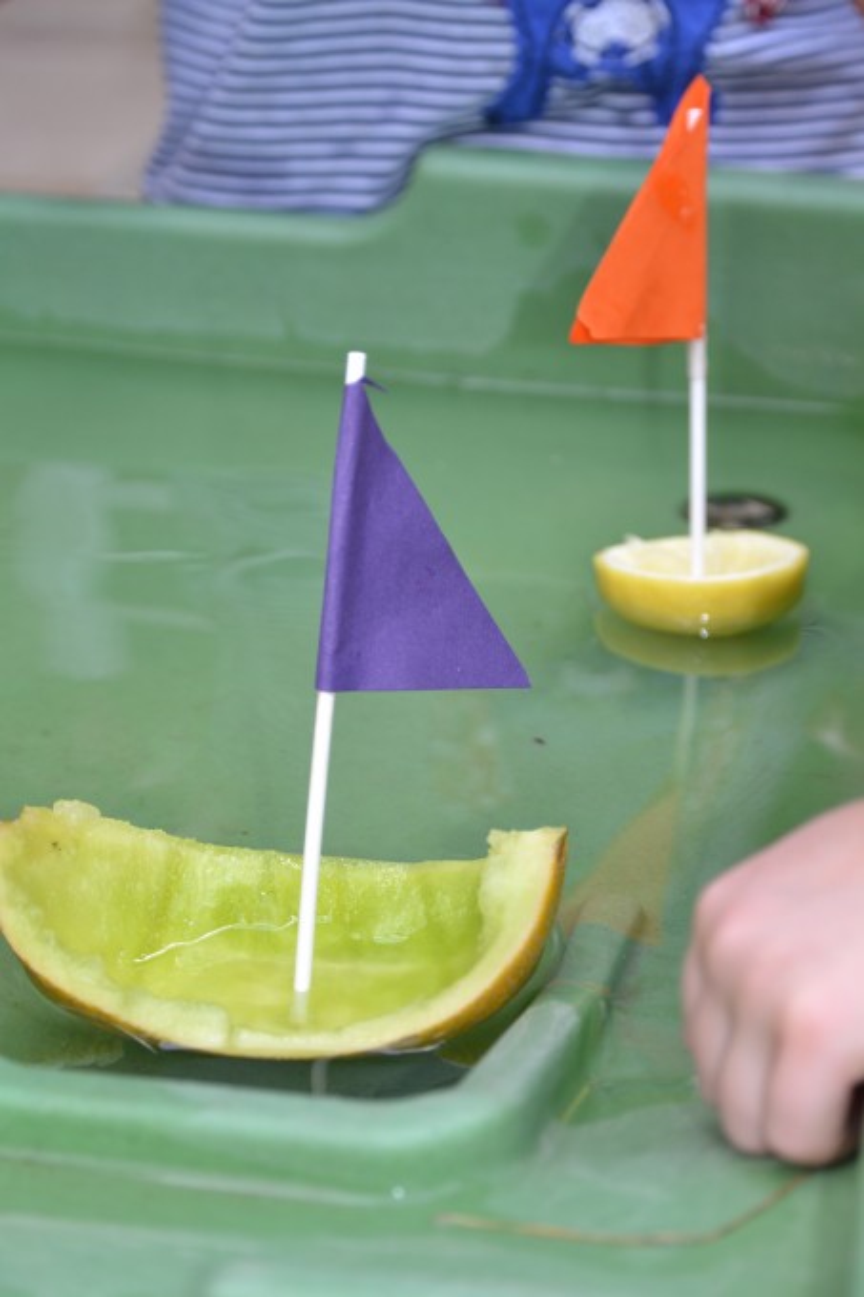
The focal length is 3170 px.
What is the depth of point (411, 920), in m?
0.783
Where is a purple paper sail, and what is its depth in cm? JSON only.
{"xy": [397, 580], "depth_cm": 73.6}
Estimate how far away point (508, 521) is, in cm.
106.3
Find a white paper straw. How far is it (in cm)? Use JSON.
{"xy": [317, 798], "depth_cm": 74.4}
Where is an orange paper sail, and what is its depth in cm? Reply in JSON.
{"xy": [658, 245], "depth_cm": 96.6}
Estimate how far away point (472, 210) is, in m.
1.180
